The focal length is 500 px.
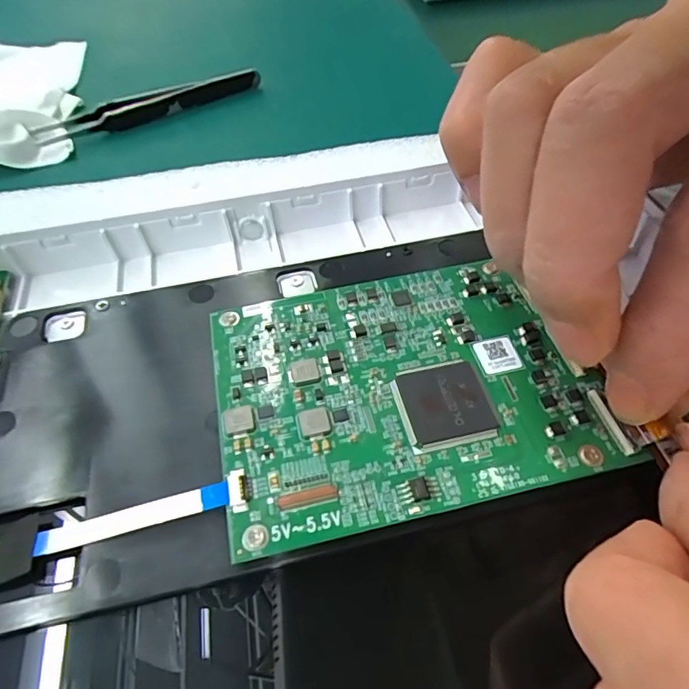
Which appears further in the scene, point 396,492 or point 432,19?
point 432,19

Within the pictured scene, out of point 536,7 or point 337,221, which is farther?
point 536,7

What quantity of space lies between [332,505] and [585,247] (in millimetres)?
71

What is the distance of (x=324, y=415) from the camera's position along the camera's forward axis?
119 millimetres

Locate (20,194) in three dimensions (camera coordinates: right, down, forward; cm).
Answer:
(-13.1, -6.1, 20.2)

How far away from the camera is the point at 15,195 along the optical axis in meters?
0.202

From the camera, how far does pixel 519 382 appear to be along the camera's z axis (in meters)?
0.125

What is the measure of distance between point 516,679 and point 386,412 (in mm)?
67

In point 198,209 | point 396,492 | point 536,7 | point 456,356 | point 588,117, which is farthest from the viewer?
point 536,7

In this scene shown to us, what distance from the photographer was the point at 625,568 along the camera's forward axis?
0.070 metres

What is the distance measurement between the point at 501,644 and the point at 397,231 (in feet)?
0.444

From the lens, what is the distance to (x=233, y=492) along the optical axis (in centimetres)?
10.9

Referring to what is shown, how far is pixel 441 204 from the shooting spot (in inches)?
7.23

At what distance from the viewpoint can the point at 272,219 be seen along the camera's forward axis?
0.172 meters

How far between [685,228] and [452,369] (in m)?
0.057

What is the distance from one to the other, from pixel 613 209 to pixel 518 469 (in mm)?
57

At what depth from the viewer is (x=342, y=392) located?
12.4 cm

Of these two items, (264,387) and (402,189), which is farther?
(402,189)

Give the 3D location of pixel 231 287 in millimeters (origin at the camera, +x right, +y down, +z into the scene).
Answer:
(-35, -18, 154)

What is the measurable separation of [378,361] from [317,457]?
3.1cm

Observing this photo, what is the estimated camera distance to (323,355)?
131mm

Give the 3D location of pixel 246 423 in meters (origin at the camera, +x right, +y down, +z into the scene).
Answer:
(-0.023, 0.019, 0.118)

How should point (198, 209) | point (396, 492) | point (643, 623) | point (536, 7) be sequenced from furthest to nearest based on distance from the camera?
point (536, 7) → point (198, 209) → point (396, 492) → point (643, 623)
